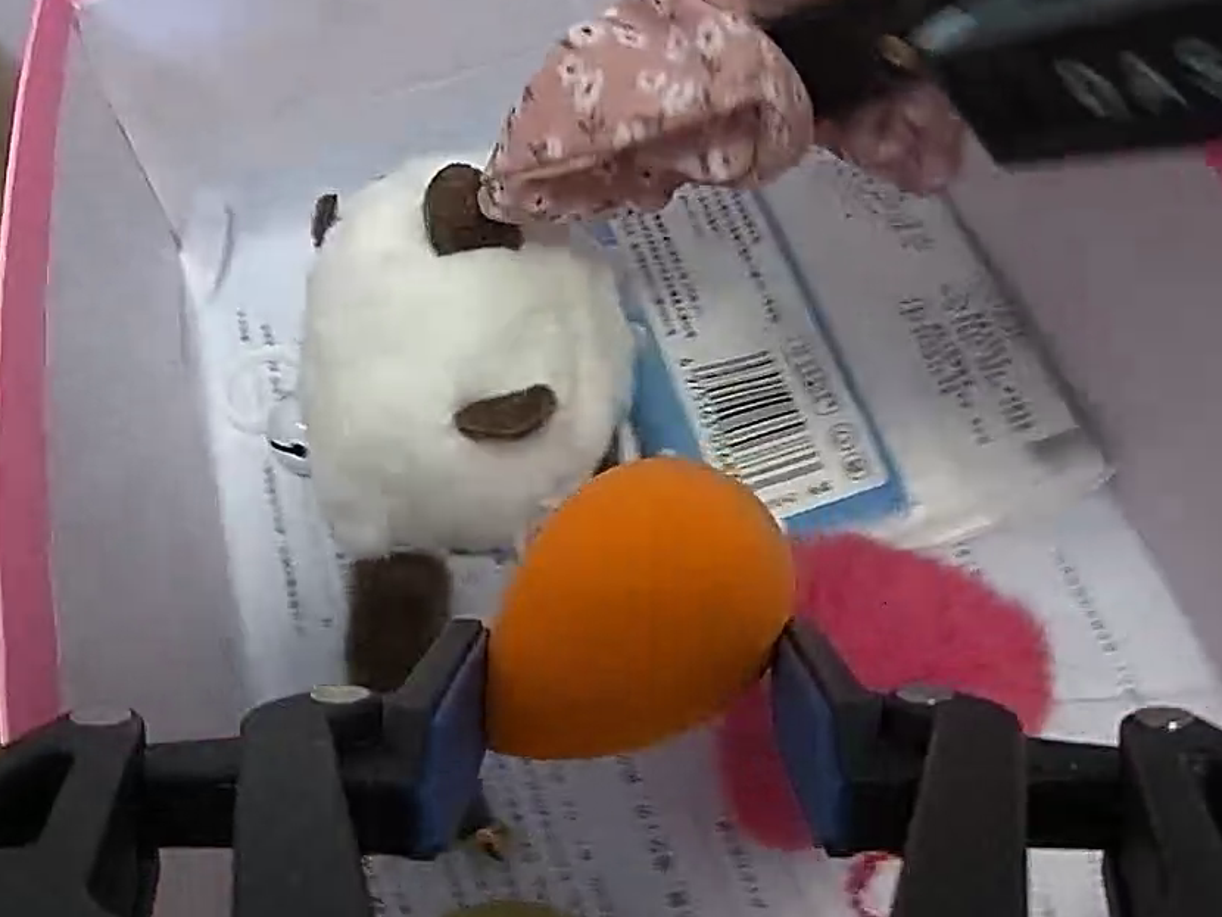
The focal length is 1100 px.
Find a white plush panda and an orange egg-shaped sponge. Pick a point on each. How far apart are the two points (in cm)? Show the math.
White plush panda: pixel (465, 356), depth ≈ 19.8 cm
Orange egg-shaped sponge: pixel (645, 610), depth ≈ 14.2 cm
Gap in the image plane ≈ 4.7 cm
Depth gap = 19.8 - 14.2 = 5.6 cm
Total distance = sqrt(gap in the image plane^2 + depth gap^2) = sqrt(4.7^2 + 5.6^2) = 7.3 cm
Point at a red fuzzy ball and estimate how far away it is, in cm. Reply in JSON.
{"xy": [898, 615], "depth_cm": 18.9}
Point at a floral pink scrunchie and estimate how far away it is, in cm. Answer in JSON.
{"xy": [670, 91], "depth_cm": 16.3}
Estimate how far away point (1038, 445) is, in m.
0.230
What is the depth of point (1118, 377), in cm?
22.3
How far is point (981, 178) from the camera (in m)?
0.255
